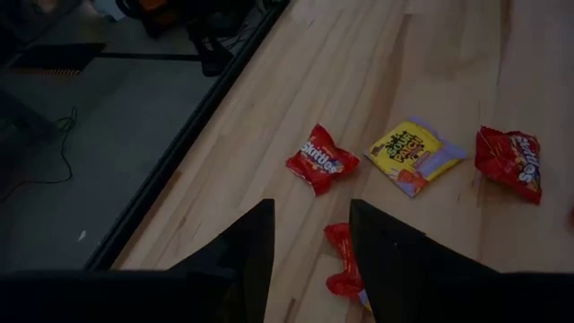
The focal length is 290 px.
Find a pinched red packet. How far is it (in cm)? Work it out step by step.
Pixel: (321, 161)
Edges: (305, 180), (336, 145)
Size in the image = √((336 - 305)² + (180 - 145)²) = 47 px
Actual size ≈ 5.5 cm
Depth = focal length · actual size / size in the image = 290 · 5.5 / 47 = 33.9 cm
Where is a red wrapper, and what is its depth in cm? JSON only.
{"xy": [507, 158], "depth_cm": 27.4}
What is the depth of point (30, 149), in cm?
226.3
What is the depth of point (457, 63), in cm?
38.7
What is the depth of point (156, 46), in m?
2.675
